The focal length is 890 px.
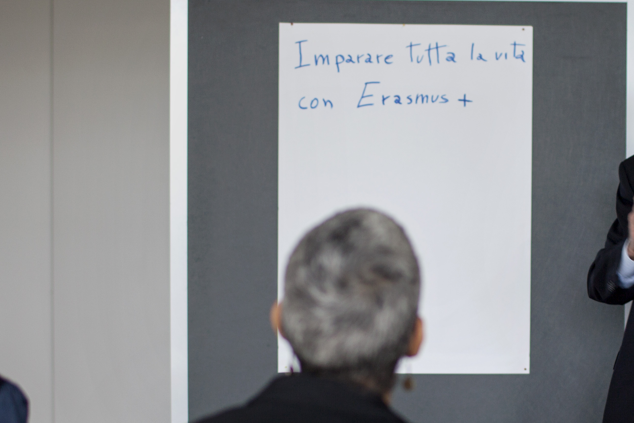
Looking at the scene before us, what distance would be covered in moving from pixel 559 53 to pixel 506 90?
0.61 ft

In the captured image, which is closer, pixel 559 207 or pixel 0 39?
pixel 559 207

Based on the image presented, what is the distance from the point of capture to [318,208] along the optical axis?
259 cm

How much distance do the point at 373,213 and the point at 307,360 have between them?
0.18m

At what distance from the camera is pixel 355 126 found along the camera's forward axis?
8.53ft

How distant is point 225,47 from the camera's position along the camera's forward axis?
2.67m

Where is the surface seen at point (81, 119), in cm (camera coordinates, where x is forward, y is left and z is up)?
(620, 152, 59)

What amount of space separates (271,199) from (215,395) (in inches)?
23.3

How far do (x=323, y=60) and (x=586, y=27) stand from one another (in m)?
0.76

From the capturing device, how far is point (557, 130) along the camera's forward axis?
252 centimetres

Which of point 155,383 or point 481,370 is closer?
point 481,370

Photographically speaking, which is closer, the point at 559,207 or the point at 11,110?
the point at 559,207

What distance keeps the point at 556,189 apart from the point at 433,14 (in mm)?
618

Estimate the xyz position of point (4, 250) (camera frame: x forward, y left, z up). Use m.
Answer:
(6.28, 2.07, -0.28)

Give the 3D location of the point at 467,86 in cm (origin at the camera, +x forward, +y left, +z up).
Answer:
(257, -44, 36)

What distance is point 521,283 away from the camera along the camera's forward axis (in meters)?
2.52

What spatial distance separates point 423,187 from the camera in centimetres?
257

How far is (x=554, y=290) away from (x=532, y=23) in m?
0.77

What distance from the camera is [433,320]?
8.32 feet

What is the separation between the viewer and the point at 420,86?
8.48 ft

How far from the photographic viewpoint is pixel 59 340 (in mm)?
6175
